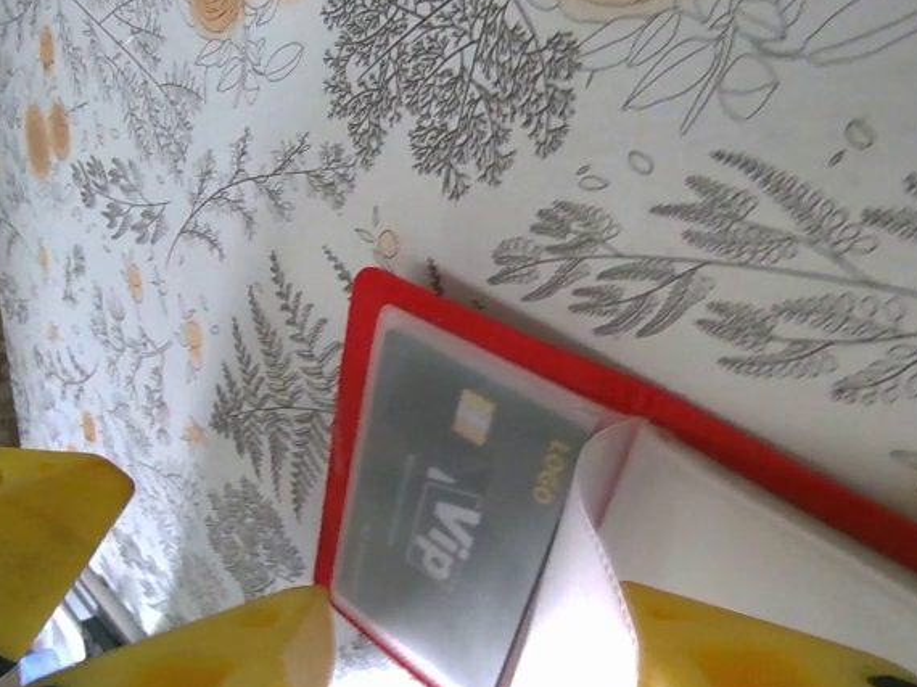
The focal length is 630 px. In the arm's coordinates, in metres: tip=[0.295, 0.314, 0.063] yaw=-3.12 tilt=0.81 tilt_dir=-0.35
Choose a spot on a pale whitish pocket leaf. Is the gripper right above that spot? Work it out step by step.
Pale whitish pocket leaf: at (579, 618)
Going straight down, the gripper lands at: (605, 530)
Offset right in the image ≈ -0.004 m
Offset up in the image ≈ -0.021 m
Image right, in the arm's axes = (cos(yaw), sin(yaw)) = (cos(-3.12), sin(-3.12)) = (-1.000, -0.022)
Image up, in the arm's axes = (-sin(yaw), cos(yaw)) = (0.022, -1.000)
Move = offset right * image right + offset up * image up = -0.004 * (-1.000, -0.022) + (-0.021) * (0.022, -1.000) = (0.004, 0.021) m
Goal = tip + move = (0.295, 0.314) + (0.004, 0.021) = (0.299, 0.335) m
Length of the move = sqrt(0.004^2 + 0.021^2) = 0.021 m
Lined up (within 0.02 m)? 0.021 >= 0.02, so no
